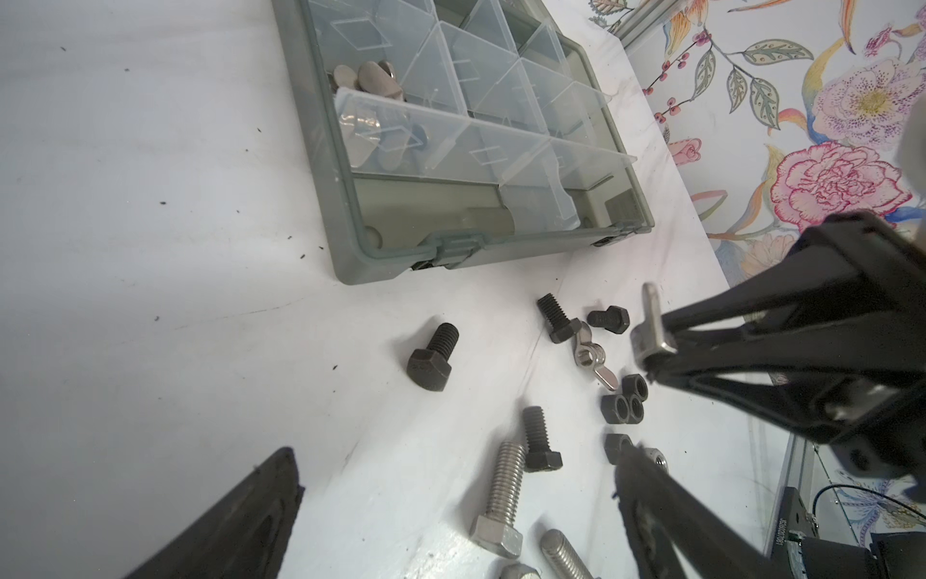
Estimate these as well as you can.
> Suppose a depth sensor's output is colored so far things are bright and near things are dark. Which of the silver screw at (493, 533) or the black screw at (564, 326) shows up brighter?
the black screw
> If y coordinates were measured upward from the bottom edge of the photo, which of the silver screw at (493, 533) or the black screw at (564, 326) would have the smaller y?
the silver screw
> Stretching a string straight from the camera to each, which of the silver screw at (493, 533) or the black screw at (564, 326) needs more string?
the black screw
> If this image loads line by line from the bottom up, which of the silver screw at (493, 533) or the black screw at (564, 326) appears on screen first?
the silver screw
